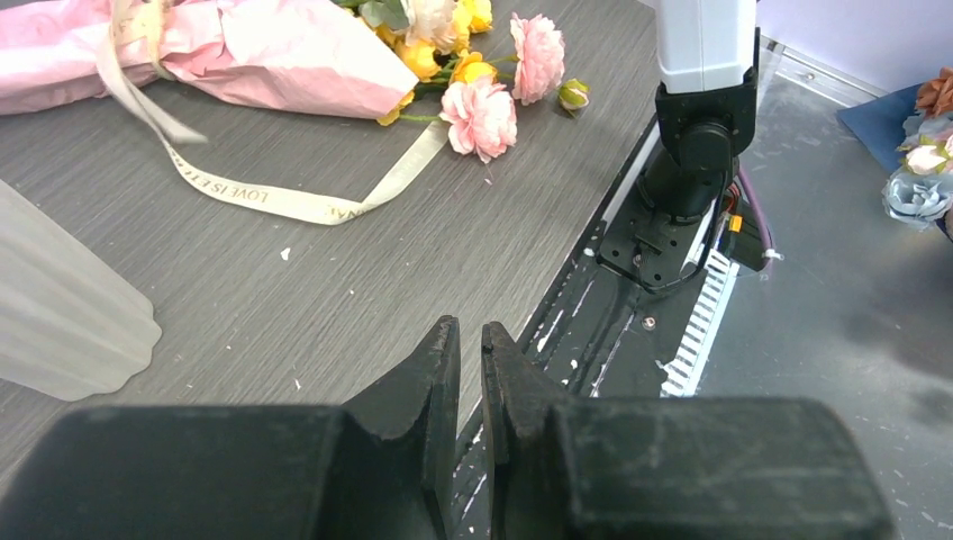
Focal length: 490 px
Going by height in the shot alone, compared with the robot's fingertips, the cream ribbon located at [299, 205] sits higher.
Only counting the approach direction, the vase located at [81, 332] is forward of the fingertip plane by 2.5 inches.
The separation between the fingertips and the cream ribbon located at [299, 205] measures 11.6 inches.
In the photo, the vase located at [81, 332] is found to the left of the gripper.
